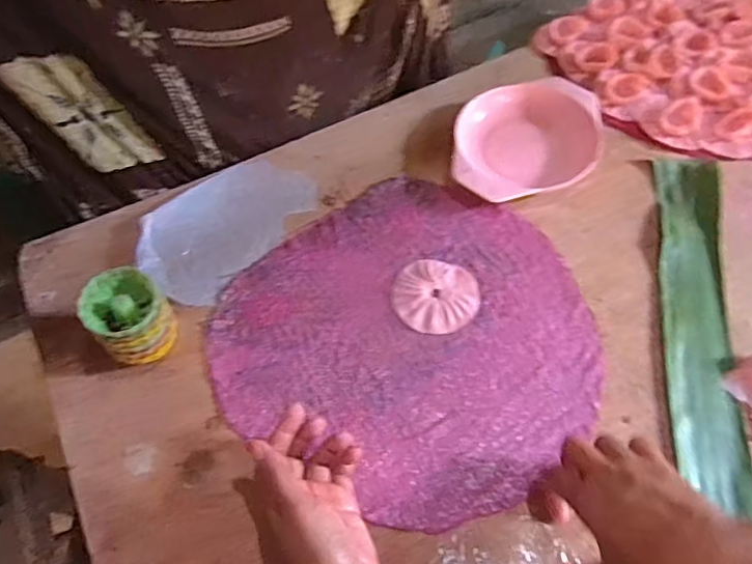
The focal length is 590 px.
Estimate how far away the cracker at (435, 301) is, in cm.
56.2
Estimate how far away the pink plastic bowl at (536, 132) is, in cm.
64.3
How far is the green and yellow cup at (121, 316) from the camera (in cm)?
51.6
